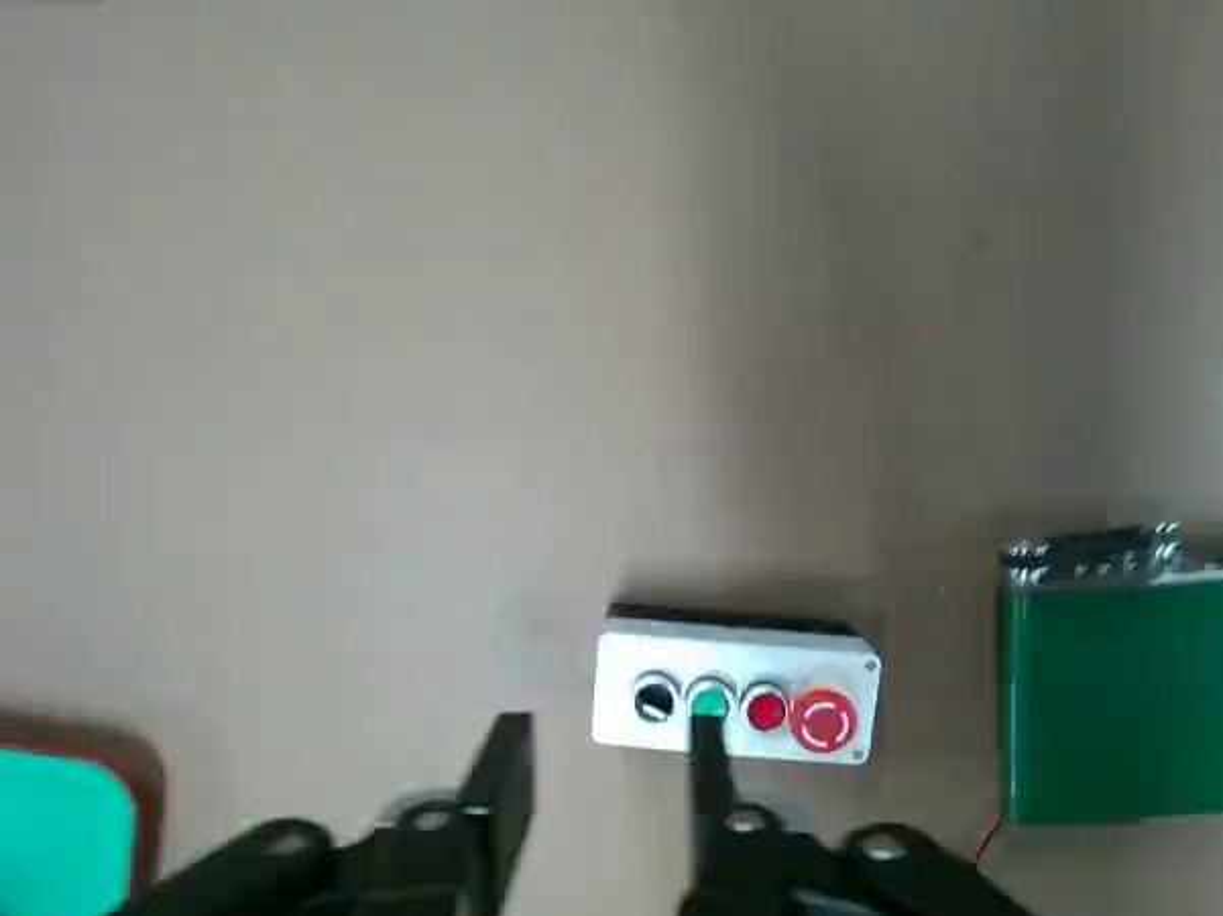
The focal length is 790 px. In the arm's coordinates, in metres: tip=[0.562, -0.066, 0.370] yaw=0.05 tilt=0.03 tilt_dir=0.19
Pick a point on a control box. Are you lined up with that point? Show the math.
Control box: pixel (788, 687)
Spot straight below the gripper: (637, 506)
Error right in the picture ≈ 0.091 m
Error up in the picture ≈ -0.102 m
Picture right, in the arm's axes = (cos(yaw), sin(yaw)) = (cos(0.05), sin(0.05)) = (0.999, 0.050)
Picture up, in the arm's axes = (-sin(yaw), cos(yaw)) = (-0.050, 0.999)
Move = error right × picture right + error up × picture up = 0.091 × (0.999, 0.050) + (-0.102) × (-0.050, 0.999) = (0.096, -0.097) m
Goal = tip + move = (0.562, -0.066) + (0.096, -0.097) = (0.658, -0.163) m
Length of the move = √(0.096² + (-0.097)²) = 0.136 m
Lined up (within 0.02 m)? 0.136 ≥ 0.02, so no
